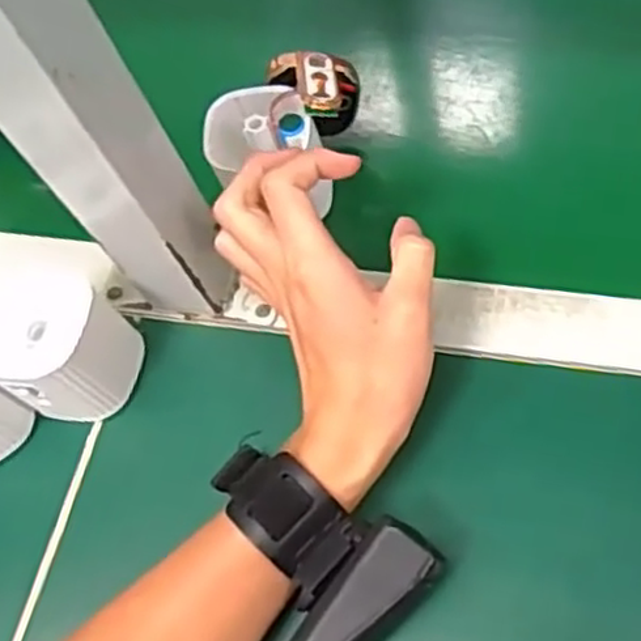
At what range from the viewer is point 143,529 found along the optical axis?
0.483 metres

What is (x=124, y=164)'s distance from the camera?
0.357 meters

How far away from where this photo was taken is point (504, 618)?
1.220ft

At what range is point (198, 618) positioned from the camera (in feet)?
1.143

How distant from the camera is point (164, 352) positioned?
474 millimetres

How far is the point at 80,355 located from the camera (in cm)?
40.9

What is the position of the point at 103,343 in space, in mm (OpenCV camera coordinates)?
(-99, 9, 425)

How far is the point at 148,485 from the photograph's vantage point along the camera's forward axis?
482mm

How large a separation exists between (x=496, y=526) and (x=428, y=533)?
0.104 feet

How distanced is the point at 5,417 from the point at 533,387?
0.257 metres

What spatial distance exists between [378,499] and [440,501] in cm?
2.9

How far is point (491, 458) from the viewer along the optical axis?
1.317 feet

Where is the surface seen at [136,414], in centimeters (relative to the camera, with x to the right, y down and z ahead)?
(-9.4, 4.8, 47.6)

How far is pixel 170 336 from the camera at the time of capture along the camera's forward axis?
0.475 meters

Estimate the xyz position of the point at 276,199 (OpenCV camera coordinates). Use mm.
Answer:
(-17, -53, 369)

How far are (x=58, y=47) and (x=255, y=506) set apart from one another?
0.624ft

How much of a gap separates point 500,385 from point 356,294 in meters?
0.099
